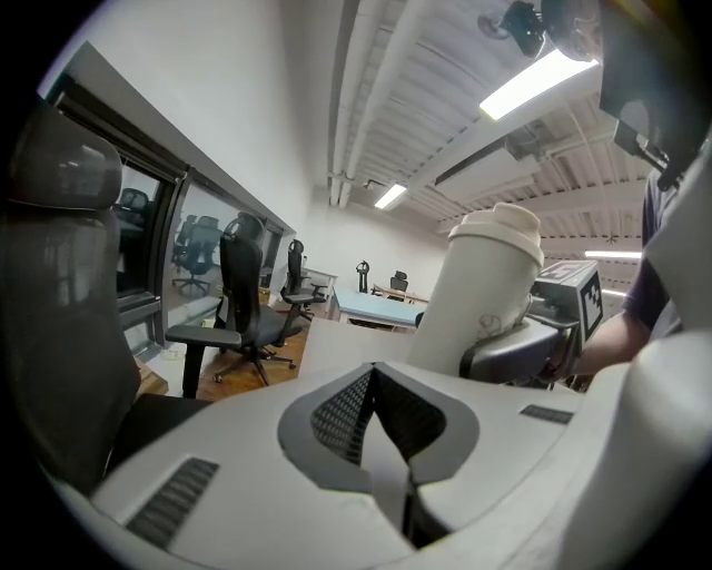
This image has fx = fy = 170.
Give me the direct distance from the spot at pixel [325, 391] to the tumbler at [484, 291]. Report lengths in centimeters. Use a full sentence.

distance from the spot at pixel [325, 391] to the tumbler at [484, 291] is roughly 11.6 centimeters

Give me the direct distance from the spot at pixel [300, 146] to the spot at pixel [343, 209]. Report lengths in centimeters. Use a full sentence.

distance from the spot at pixel [300, 146] to the spot at pixel [343, 209] is roughly 229.0 centimeters

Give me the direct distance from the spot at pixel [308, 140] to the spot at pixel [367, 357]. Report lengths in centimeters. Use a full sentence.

distance from the spot at pixel [308, 140] to the spot at pixel [367, 357] is roughly 275.4 centimeters

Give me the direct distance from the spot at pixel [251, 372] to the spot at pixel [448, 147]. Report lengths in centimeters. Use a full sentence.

distance from the spot at pixel [251, 372] to the spot at pixel [448, 147] is roughly 321.6 centimeters

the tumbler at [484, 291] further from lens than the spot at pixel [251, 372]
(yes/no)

no

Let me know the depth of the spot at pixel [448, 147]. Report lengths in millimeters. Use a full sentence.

Along the camera's viewing axis, the spot at pixel [448, 147] is 1730 millimeters out.

